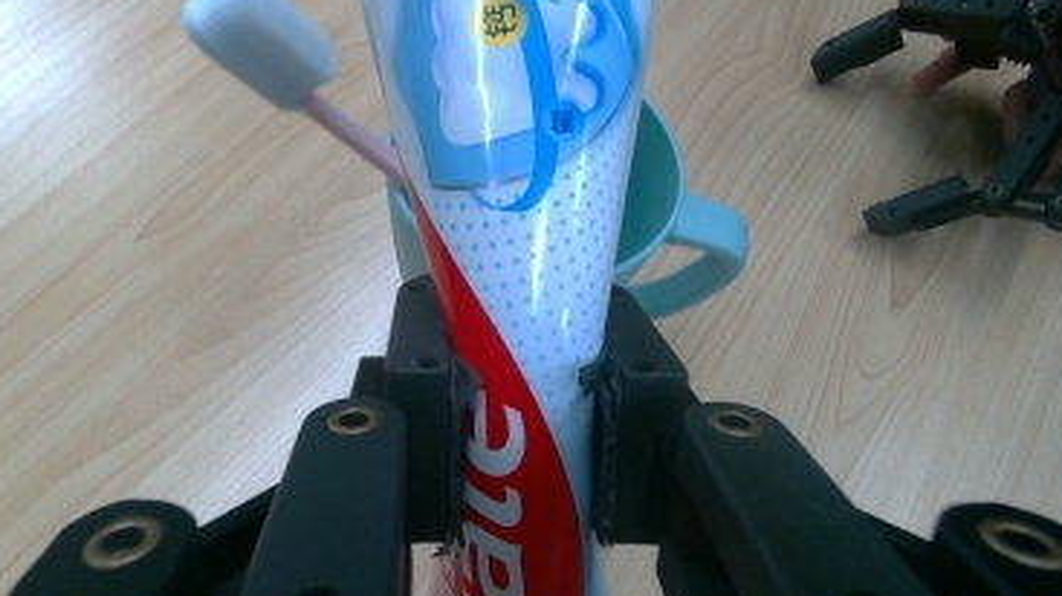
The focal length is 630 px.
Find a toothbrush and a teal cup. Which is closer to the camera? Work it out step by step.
Toothbrush: at (253, 33), depth ≈ 11.6 cm
Teal cup: at (669, 218), depth ≈ 17.9 cm
Compare the depths: 11.6 < 17.9
Closer to the camera: toothbrush
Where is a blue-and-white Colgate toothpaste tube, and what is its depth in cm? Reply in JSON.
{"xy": [507, 65], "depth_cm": 7.7}
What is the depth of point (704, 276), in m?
0.210
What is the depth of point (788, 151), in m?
0.323
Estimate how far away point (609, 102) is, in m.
0.080
